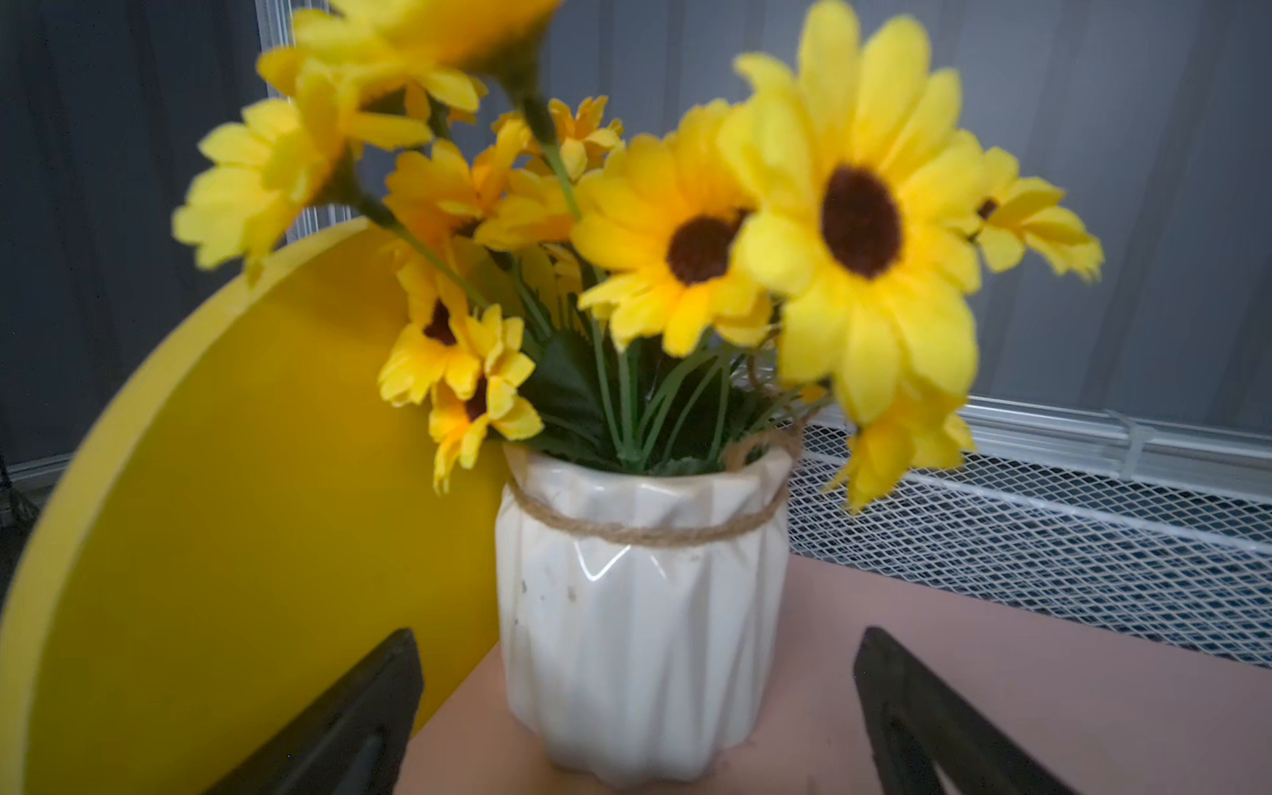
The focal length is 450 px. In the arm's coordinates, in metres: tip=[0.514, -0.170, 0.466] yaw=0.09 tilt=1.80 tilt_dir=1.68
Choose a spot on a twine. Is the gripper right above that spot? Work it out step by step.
Twine: pixel (640, 533)
Going straight down, the gripper lands at: (636, 648)
Error right in the image: about 0.000 m
Error up in the image: about 0.007 m
Image right, in the arm's axes = (cos(yaw), sin(yaw)) = (cos(0.09), sin(0.09)) = (0.996, 0.090)
Image up, in the arm's axes = (-sin(yaw), cos(yaw)) = (-0.090, 0.996)
Move = error right * image right + error up * image up = 0.000 * (0.996, 0.090) + 0.007 * (-0.090, 0.996) = (-0.001, 0.007) m
Target = tip + move = (0.514, -0.170) + (-0.001, 0.007) = (0.513, -0.163) m
Length of the move = sqrt((-0.001)^2 + 0.007^2) = 0.007 m
Lined up (within 0.02 m)? 0.007 < 0.02, so yes
